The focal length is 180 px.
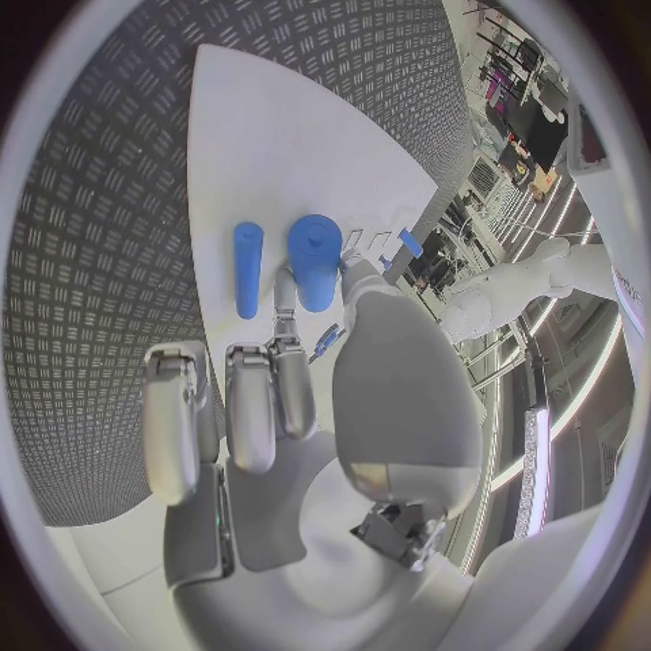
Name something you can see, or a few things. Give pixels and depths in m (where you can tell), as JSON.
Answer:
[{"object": "thinner blue peg", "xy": [247, 269], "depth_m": 0.083}, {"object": "thick blue cylinder", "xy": [313, 262]}]

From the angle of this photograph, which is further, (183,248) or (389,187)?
(389,187)

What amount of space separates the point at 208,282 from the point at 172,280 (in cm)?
2.0

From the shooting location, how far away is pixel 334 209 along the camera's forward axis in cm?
12.2

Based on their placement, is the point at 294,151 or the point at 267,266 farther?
the point at 267,266

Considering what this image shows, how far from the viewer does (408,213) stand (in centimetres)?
23.8

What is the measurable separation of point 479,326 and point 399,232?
24.2cm

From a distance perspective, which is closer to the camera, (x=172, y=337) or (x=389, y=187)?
(x=172, y=337)

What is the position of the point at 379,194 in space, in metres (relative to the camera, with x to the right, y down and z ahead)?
(0.056, -0.098, 0.148)

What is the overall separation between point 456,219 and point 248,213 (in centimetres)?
88.9

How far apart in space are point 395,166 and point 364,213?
0.048m

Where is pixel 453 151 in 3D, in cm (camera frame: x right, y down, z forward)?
(23.0, -23.8, 20.5)

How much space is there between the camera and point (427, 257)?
1587mm

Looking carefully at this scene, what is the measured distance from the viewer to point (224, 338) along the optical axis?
5.24 inches

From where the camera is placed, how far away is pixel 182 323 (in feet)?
0.309

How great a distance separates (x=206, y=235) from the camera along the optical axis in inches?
2.77

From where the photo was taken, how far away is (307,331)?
27.8 cm

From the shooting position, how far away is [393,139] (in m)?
0.110
